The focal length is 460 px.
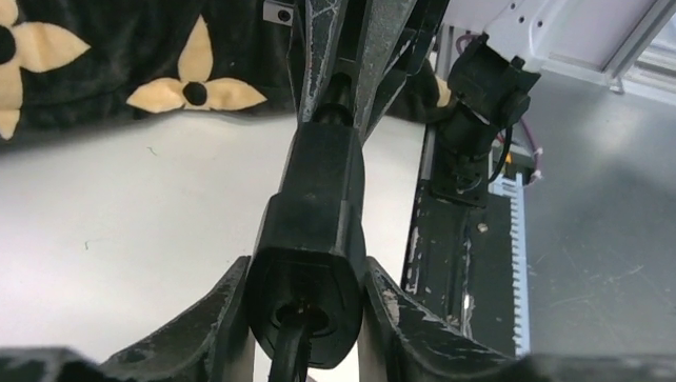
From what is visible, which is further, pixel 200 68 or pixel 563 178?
pixel 563 178

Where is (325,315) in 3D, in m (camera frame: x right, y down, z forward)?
(-0.003, 0.032, 0.115)

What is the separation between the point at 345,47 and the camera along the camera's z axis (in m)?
0.159

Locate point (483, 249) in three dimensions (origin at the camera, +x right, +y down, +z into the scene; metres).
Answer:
(0.161, 0.066, 0.511)

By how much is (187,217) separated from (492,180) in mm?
366

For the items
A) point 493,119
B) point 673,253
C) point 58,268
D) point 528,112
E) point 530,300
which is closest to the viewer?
point 58,268

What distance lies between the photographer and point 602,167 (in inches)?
25.36

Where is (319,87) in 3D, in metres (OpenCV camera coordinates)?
(-0.007, -0.035, 0.157)

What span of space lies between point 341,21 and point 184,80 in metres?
0.420

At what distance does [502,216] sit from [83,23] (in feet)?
1.634

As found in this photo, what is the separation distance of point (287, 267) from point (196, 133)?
47.4cm

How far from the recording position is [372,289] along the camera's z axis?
0.111 metres

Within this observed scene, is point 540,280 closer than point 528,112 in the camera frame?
Yes

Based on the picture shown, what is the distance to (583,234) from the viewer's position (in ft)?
1.825

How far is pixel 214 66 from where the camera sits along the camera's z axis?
1.723ft

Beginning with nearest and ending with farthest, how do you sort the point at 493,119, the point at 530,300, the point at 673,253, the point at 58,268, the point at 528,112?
the point at 58,268 < the point at 530,300 < the point at 493,119 < the point at 673,253 < the point at 528,112

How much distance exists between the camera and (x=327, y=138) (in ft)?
0.451

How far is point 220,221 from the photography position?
0.473 m

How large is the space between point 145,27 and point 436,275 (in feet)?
1.309

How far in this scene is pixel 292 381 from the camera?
101 millimetres

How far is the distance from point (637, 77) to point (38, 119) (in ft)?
2.983

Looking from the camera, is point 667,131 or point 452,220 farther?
point 667,131

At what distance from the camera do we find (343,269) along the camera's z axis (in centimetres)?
10.7
